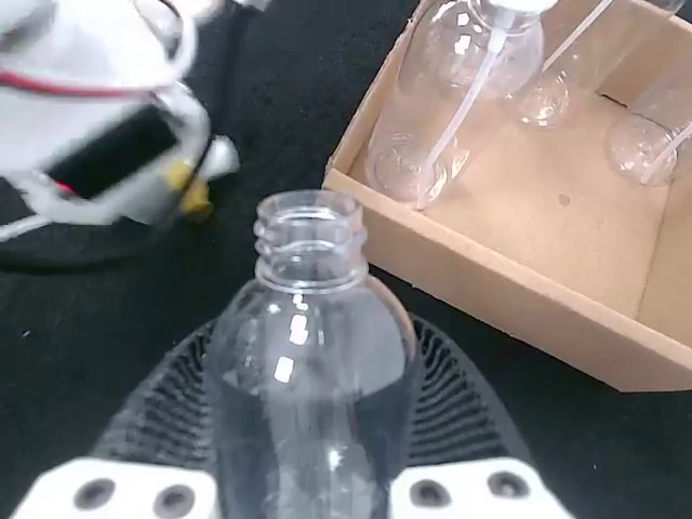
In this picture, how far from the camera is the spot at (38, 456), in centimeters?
17.9
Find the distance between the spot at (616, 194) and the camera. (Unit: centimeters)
24.0
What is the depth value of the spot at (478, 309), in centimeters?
20.1
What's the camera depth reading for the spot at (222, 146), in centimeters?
21.3
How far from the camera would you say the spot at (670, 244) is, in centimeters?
22.4
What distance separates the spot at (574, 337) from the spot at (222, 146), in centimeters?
16.1
